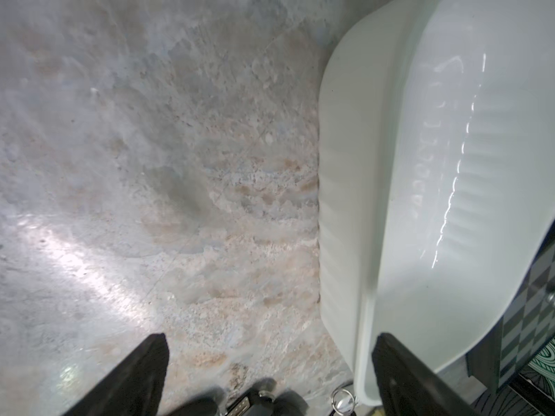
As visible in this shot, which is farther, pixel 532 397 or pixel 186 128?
pixel 532 397

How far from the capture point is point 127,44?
96 millimetres

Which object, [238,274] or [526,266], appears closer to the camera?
[238,274]

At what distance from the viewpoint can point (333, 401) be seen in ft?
0.843

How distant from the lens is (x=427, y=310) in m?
0.221

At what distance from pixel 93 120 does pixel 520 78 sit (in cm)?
25.0

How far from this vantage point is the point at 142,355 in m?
0.077

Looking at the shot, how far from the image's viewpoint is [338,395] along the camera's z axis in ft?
0.845

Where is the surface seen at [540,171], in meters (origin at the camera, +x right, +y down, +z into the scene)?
(0.183, -0.024, 0.170)

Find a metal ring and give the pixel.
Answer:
(343,400)

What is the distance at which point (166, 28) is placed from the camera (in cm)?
9.9

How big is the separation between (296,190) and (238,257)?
0.186 feet

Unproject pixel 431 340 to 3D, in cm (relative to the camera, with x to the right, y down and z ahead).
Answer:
(13.3, 10.8, 20.5)

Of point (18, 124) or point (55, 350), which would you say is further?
point (55, 350)

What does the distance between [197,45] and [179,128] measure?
36mm

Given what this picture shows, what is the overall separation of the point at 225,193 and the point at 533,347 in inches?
24.15

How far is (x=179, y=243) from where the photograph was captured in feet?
0.441

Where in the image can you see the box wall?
(347, 180)

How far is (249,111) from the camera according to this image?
12.5cm
